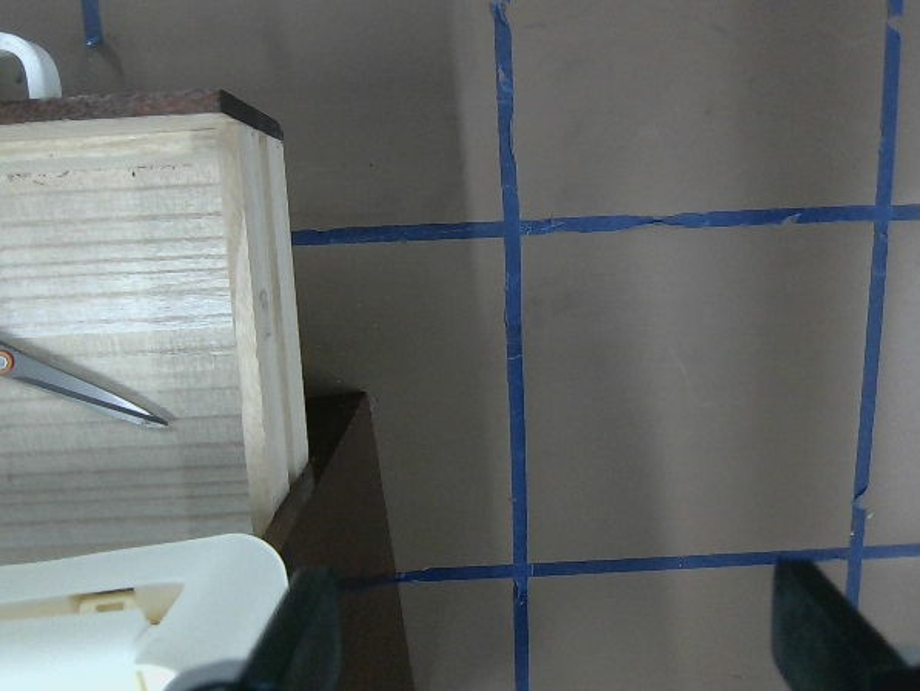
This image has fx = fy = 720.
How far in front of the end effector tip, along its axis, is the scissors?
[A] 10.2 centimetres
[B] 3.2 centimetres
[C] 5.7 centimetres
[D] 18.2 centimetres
D
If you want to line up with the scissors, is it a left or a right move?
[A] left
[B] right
A
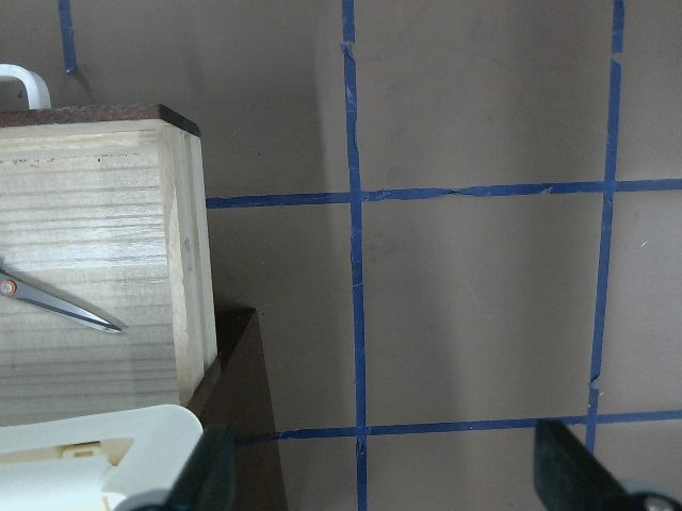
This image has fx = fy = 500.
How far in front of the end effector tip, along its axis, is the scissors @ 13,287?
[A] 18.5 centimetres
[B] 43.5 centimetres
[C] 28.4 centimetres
A
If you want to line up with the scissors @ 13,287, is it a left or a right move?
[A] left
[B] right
A
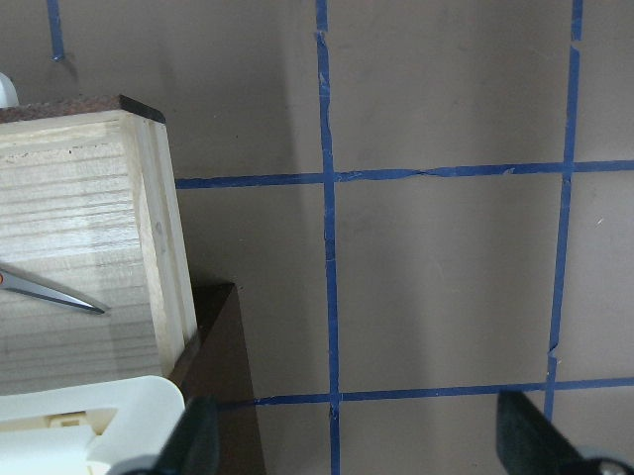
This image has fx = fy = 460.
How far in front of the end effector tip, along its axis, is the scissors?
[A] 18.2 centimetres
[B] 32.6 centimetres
A
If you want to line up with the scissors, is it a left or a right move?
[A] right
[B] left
B
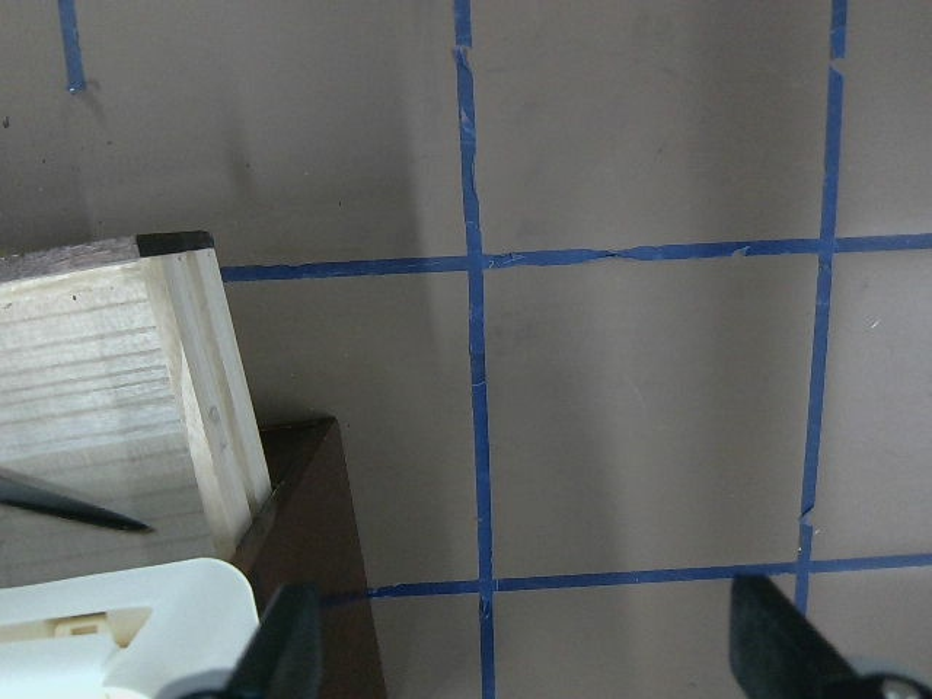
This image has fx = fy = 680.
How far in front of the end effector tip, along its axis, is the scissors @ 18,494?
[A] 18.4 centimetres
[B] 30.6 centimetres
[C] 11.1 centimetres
A
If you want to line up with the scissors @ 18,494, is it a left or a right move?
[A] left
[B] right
A
